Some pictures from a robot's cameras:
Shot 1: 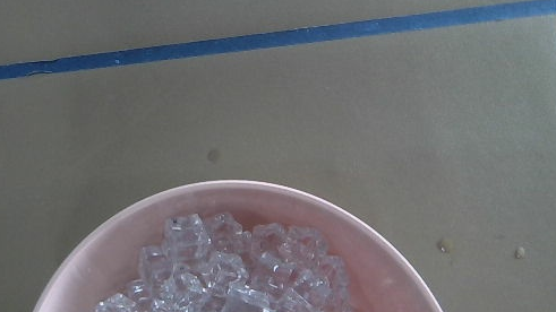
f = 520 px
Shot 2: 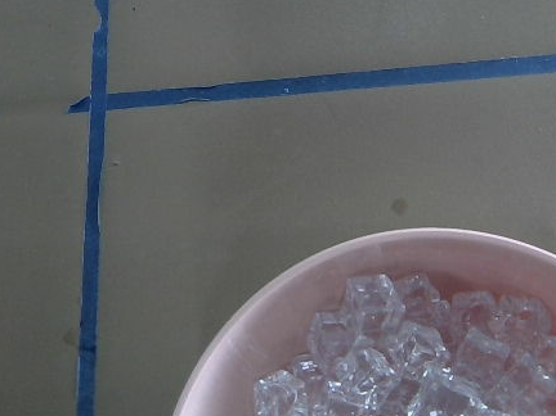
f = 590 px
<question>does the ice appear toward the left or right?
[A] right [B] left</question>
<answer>A</answer>
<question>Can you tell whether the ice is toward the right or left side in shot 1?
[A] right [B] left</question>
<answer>B</answer>
